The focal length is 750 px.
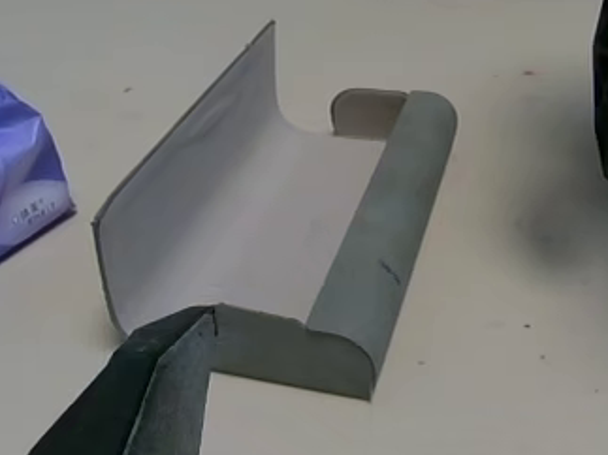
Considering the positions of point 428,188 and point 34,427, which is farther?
point 428,188

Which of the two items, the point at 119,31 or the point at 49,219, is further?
the point at 119,31

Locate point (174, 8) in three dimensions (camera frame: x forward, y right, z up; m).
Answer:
(0.499, -0.084, 0.144)

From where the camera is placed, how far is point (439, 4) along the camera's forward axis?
18.52 inches

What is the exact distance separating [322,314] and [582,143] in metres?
0.172

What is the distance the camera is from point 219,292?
0.846 feet

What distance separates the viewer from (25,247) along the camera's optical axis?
0.965 ft

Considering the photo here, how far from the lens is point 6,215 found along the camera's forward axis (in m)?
0.279

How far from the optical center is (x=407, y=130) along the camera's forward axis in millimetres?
286

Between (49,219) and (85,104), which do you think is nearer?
(49,219)

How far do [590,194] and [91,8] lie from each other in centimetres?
36.2

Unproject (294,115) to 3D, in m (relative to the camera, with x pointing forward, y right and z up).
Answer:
(0.363, -0.004, 0.054)

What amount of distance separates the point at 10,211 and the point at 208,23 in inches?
9.10

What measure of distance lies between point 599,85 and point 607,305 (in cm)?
7.2

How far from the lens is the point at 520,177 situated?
11.96 inches

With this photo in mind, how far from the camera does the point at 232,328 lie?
221 millimetres

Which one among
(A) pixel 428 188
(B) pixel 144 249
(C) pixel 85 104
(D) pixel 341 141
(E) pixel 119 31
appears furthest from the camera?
(E) pixel 119 31

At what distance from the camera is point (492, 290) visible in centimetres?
25.0

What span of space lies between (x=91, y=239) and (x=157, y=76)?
14.7 cm

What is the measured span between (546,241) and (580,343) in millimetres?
53

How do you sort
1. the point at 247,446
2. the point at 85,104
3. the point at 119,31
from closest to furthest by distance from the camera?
the point at 247,446
the point at 85,104
the point at 119,31

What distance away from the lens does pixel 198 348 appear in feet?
0.375

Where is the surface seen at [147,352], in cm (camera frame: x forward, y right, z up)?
(10.2, -2.1, -1.7)
